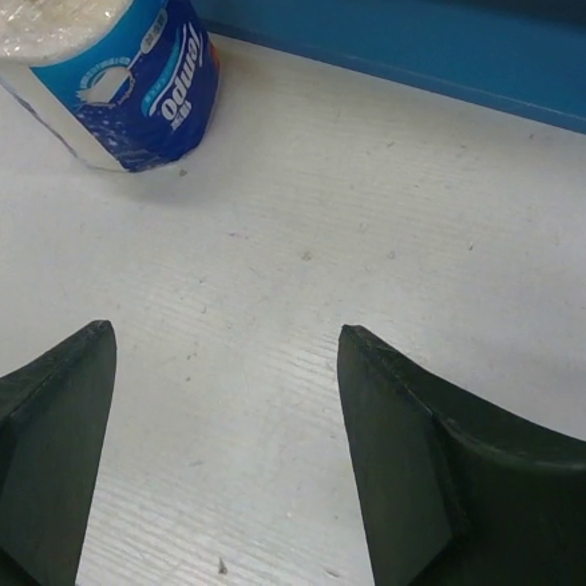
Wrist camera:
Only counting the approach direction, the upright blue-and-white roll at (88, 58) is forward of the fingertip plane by 158 millimetres.
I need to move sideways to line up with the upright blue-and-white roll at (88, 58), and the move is 63 millimetres left.
